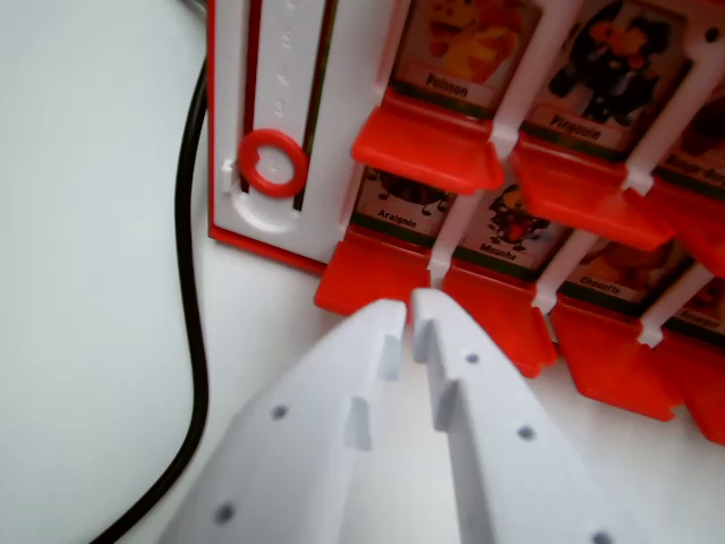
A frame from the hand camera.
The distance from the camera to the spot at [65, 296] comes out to 0.128 metres.
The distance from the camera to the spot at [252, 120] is 0.102 metres.
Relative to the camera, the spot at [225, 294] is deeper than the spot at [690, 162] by 0.040 metres.
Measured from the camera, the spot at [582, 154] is 0.090 metres away.
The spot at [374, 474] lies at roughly 0.122 metres from the camera.
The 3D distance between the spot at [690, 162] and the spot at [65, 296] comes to 0.179 metres.
